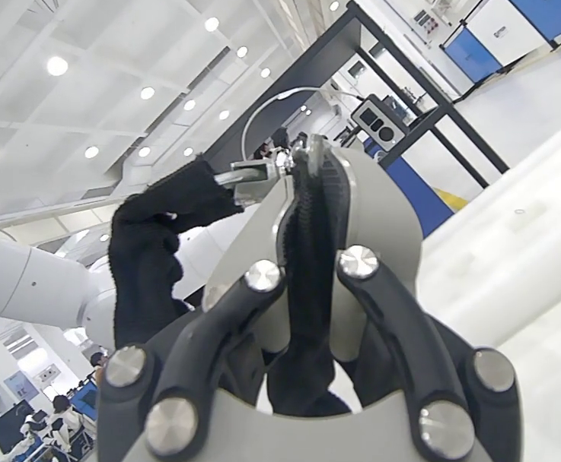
Where along the depth axis is the spot at (382, 245), counting from the camera?
[a] 0.10 meters
[b] 0.17 meters
[c] 0.29 meters

a

Which one is farther, camera-wise: the spot at (79, 16) or the spot at (79, 134)?
[a] the spot at (79, 134)
[b] the spot at (79, 16)

a

Could you estimate how far the spot at (234, 29) is from the camera?
[a] 0.75 meters
[b] 2.95 meters
[c] 5.87 meters
[d] 1.49 meters

c

How much distance separates the camera from the spot at (60, 417)?
[a] 8.96 meters
[b] 4.98 meters

b

Does the camera see the spot at (115, 34) from a shorter distance than the spot at (533, 318)?
[a] No
[b] Yes

a

